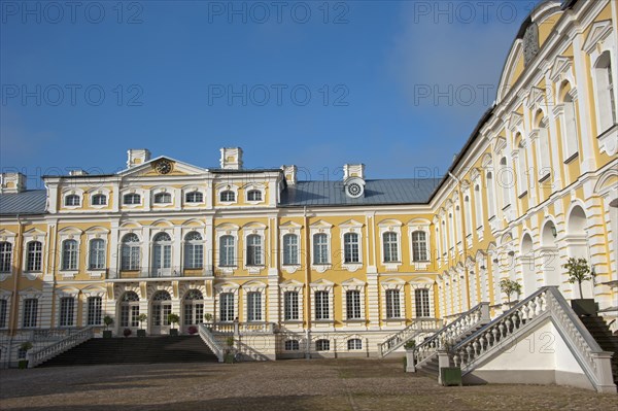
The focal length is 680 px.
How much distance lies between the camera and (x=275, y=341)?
3716 cm

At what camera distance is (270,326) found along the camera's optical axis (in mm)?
37281

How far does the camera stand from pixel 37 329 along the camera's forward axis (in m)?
39.3

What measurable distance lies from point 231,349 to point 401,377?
16589 millimetres

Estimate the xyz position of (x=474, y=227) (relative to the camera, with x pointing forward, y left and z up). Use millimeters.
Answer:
(28703, -6957, -910)

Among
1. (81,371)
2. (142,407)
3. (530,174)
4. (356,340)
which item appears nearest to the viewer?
(142,407)

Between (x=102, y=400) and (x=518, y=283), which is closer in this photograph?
(x=102, y=400)

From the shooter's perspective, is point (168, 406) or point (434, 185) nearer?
point (168, 406)

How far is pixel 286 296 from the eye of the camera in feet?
130

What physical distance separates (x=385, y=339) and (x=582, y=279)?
23.3m

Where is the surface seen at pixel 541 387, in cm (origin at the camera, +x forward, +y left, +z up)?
(1544, -526, -413)

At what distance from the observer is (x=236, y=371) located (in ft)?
83.3

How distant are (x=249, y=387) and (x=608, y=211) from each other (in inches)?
381

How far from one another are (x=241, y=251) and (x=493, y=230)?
18188mm

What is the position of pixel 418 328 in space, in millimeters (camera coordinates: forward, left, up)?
(37469, -6026, -6733)

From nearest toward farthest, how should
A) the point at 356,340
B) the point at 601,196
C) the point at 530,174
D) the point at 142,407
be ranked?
1. the point at 142,407
2. the point at 601,196
3. the point at 530,174
4. the point at 356,340

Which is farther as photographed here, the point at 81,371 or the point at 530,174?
the point at 81,371

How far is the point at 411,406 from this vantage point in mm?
12617

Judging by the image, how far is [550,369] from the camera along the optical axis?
16.4m

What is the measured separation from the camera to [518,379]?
1680 cm

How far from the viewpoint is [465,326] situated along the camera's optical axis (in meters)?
24.5

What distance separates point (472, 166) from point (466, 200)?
7.13ft

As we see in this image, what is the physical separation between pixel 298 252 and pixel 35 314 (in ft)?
51.8
